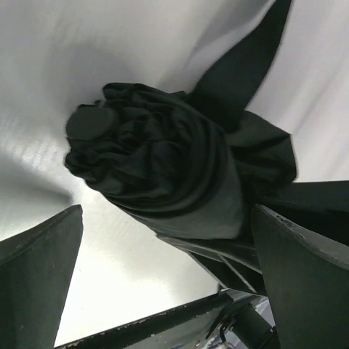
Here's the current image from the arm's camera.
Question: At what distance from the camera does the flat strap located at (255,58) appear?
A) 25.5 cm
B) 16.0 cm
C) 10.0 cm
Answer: B

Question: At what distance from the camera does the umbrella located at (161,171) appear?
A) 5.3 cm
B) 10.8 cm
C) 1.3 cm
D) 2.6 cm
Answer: B

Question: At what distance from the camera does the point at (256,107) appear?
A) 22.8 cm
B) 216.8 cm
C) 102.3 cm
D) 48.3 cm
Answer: A

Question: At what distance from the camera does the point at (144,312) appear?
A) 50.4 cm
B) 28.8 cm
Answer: B

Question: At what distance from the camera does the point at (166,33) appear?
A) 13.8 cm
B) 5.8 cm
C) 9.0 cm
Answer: A

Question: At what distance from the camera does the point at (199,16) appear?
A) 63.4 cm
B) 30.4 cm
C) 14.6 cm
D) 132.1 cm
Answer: C

